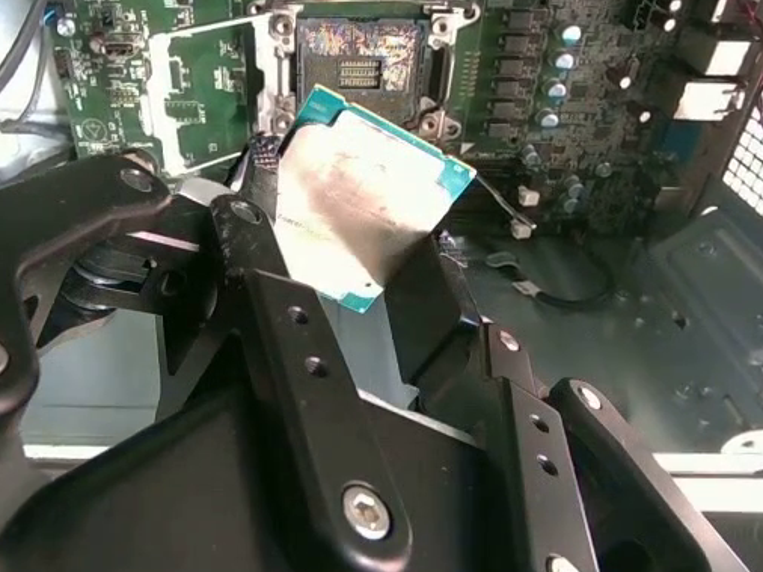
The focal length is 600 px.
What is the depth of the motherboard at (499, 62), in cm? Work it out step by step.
Actual size ≈ 30.0 cm
Opposite edges: (56, 62), (744, 62)
Size in pixels = 744 - 56 = 688 px
Distance from the camera = focal length · actual size / size in pixels = 600 · 30.0 / 688 = 26.2 cm
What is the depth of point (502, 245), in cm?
32.8
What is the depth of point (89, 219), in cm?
8.9
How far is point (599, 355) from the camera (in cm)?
26.1
